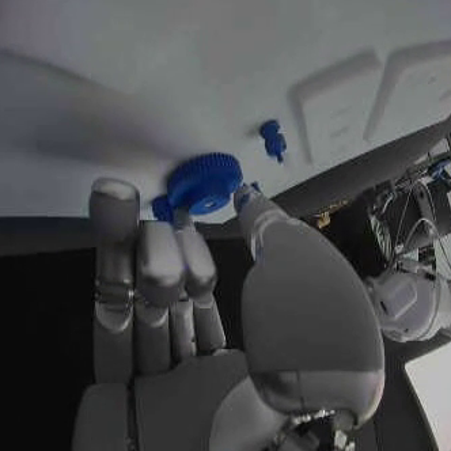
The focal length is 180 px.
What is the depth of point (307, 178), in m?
0.23
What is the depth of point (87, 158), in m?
0.07
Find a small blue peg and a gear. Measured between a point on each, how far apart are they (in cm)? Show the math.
Small blue peg: pixel (271, 133), depth ≈ 10.2 cm
Gear: pixel (203, 184), depth ≈ 12.5 cm
Offset across the image ≈ 4.8 cm
Depth offset = 12.5 - 10.2 = 2.3 cm
Total distance = sqrt(offset across the image^2 + depth offset^2) = sqrt(4.8^2 + 2.3^2) = 5.3 cm
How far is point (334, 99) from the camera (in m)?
0.08
